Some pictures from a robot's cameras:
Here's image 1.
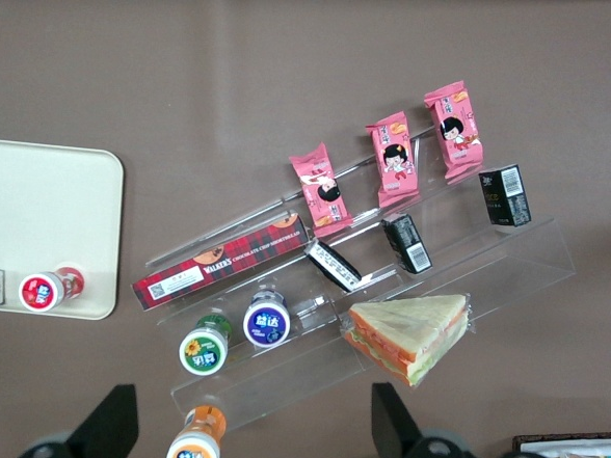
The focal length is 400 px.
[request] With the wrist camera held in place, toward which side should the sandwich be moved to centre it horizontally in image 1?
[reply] Left
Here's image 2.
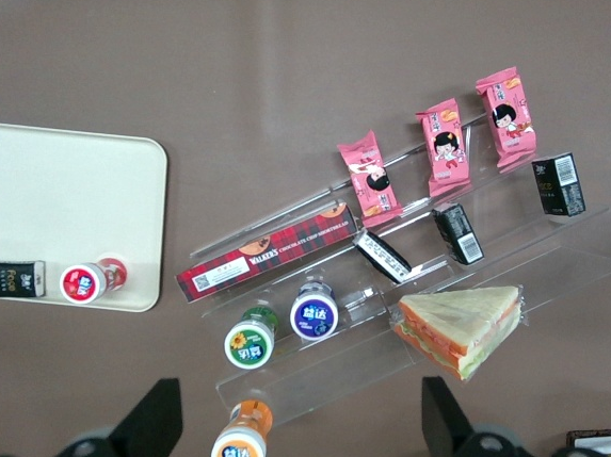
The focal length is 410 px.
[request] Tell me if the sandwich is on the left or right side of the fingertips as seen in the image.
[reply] Right
